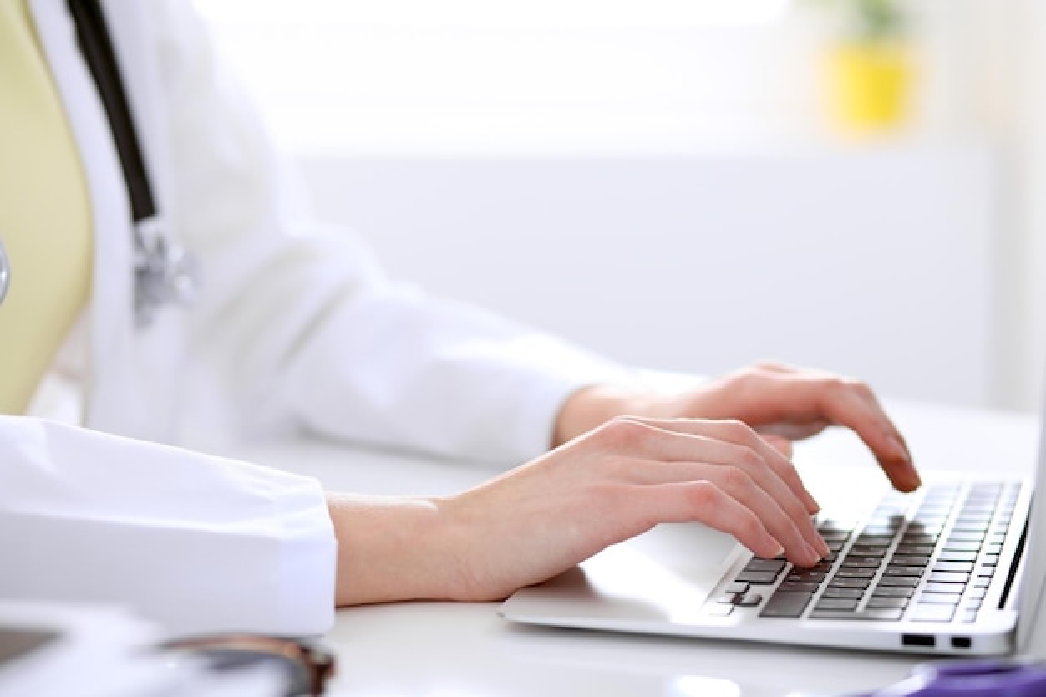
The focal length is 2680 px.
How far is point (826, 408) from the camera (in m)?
1.338
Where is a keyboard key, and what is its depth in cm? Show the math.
Pixel: (859, 614)
Endpoints: (811, 615), (903, 614)
Span in the image = sqrt((903 - 811)^2 + (615 - 614)^2) = 92 px
Actual span ≈ 3.7 cm
Depth = focal length * actual span / span in the image = 2680 * 3.7 / 92 = 107.8 cm
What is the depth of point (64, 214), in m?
1.419
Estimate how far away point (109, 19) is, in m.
1.537
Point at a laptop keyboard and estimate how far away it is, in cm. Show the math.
Pixel: (891, 562)
Endpoints: (714, 612), (1018, 532)
Span in the image = sqrt((1018 - 714)^2 + (612 - 532)^2) = 314 px
Actual span ≈ 13.5 cm
Depth = focal length * actual span / span in the image = 2680 * 13.5 / 314 = 115.2 cm
